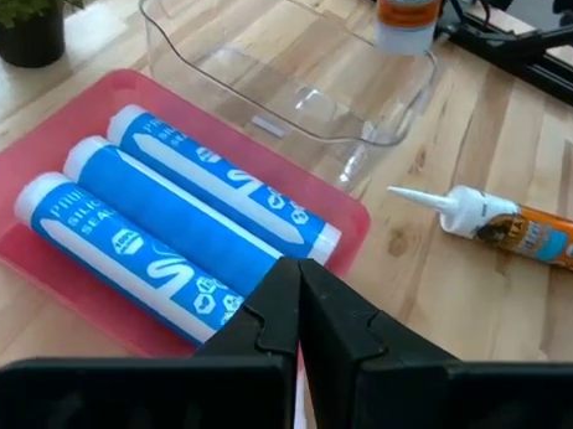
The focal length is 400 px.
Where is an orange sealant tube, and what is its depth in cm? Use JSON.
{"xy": [483, 217], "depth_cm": 38.8}
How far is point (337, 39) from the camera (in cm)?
57.2
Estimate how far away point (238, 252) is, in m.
0.309
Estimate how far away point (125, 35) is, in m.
0.477
